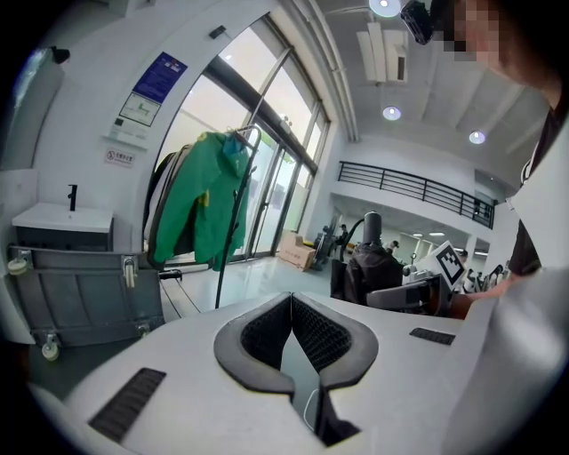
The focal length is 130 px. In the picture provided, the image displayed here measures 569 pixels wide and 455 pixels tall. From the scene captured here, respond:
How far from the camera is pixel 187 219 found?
1.756 ft

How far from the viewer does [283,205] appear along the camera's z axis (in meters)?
3.09

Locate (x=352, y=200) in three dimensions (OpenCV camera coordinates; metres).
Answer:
(2.339, -0.962, 4.481)

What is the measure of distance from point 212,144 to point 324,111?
4529mm

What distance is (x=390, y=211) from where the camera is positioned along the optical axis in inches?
154.55

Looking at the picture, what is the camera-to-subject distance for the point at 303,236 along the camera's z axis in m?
3.84

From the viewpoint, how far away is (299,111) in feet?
8.40

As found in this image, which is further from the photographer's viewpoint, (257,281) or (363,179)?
(363,179)

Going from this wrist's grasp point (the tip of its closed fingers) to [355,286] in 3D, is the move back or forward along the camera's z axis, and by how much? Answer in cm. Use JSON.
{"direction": "forward", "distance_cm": 5.5}

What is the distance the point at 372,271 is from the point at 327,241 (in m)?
3.52

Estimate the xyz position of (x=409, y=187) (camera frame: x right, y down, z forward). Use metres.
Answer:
(3.990, -1.285, 3.393)

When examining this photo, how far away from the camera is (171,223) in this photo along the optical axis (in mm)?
440

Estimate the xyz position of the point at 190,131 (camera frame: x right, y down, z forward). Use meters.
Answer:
(-1.143, -1.145, 1.186)

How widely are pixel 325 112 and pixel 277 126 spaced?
8.499ft

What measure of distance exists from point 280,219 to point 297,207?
743mm

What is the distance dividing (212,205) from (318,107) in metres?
4.27

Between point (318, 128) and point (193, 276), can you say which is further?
point (318, 128)

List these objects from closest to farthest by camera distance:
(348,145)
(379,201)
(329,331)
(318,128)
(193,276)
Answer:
1. (329,331)
2. (193,276)
3. (318,128)
4. (379,201)
5. (348,145)

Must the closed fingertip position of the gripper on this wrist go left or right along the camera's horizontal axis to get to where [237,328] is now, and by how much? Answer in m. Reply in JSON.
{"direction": "left", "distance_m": 0.034}

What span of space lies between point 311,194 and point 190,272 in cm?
344.7

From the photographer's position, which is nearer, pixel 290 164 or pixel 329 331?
pixel 329 331

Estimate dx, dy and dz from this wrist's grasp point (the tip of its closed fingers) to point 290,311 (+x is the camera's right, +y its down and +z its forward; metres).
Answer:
(-0.005, 0.015, -0.012)

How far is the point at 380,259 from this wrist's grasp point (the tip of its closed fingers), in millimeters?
132

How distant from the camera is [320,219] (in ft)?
14.28

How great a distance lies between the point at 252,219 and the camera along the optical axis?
246.7 cm

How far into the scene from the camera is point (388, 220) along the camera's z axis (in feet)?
14.88

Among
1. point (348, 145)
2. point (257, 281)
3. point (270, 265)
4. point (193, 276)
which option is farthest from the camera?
point (348, 145)
